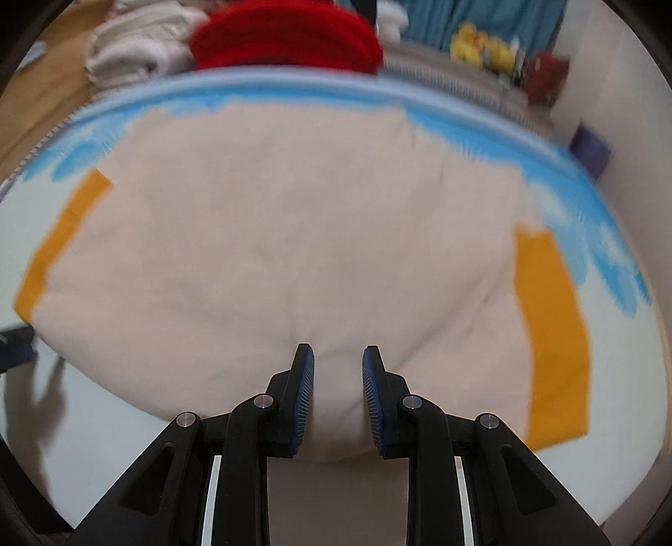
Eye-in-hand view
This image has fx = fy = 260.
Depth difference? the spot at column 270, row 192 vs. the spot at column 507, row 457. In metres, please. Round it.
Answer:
about 0.12 m
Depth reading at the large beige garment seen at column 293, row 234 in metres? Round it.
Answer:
about 0.16 m
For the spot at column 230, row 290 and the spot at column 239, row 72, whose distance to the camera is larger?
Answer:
the spot at column 239, row 72
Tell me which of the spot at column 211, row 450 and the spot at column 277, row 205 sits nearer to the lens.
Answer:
the spot at column 211, row 450
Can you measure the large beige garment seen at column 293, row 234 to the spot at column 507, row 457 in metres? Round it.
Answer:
about 0.15 m
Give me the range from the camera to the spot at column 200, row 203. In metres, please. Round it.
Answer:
about 0.17 m
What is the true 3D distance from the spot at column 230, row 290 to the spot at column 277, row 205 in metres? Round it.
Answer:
about 0.07 m
